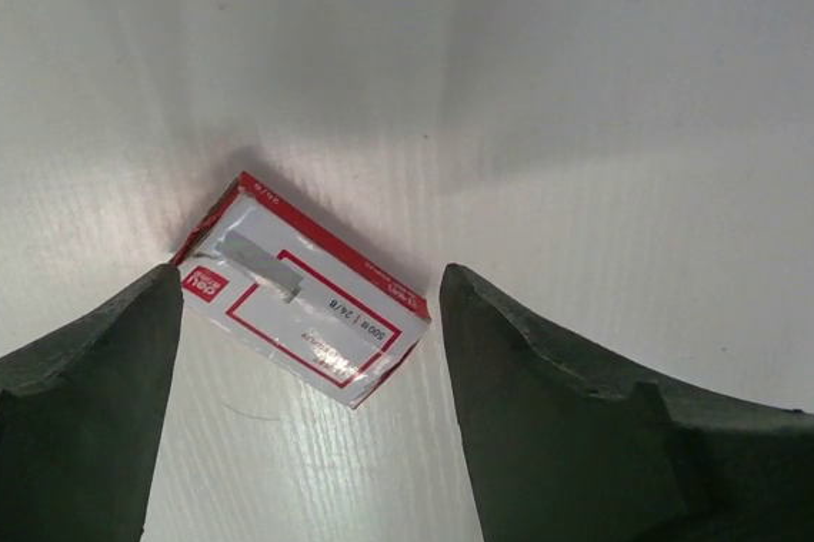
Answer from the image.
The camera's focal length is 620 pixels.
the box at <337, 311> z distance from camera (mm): 167
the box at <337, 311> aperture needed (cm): 4.0
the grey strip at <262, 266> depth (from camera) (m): 0.161
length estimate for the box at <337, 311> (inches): 2.7
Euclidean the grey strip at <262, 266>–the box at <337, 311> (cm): 2.5
